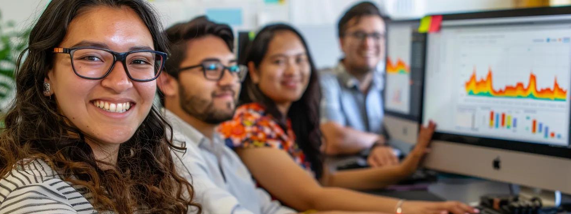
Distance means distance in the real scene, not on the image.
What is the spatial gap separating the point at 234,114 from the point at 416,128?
1.94 feet

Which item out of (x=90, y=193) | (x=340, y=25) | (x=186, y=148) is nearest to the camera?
(x=90, y=193)

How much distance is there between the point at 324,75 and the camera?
8.57 ft

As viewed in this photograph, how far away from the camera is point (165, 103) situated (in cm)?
144

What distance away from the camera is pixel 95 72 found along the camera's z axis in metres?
0.84

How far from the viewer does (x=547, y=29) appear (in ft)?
4.19

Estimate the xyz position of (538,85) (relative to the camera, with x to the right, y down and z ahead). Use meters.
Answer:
(0.63, -0.05, 1.30)

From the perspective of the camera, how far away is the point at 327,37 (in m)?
3.26

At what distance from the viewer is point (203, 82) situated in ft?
4.55

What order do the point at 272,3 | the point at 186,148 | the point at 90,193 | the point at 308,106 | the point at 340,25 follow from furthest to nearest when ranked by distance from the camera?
the point at 272,3 > the point at 340,25 > the point at 308,106 > the point at 186,148 > the point at 90,193

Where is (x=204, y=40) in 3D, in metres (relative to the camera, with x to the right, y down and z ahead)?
(-0.22, -0.18, 1.42)

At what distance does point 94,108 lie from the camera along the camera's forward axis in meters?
0.86

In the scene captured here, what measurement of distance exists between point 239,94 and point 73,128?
91 cm

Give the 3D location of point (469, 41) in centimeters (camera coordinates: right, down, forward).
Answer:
(51, -18, 145)

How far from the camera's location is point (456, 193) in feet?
5.20

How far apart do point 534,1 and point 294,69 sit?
210 centimetres

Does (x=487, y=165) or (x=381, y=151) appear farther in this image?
(x=381, y=151)

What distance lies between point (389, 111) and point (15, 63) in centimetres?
135

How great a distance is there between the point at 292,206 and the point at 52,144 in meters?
0.80

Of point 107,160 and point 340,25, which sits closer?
point 107,160

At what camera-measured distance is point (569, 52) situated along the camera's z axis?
1240 mm

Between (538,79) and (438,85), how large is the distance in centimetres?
31

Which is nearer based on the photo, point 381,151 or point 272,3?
point 381,151
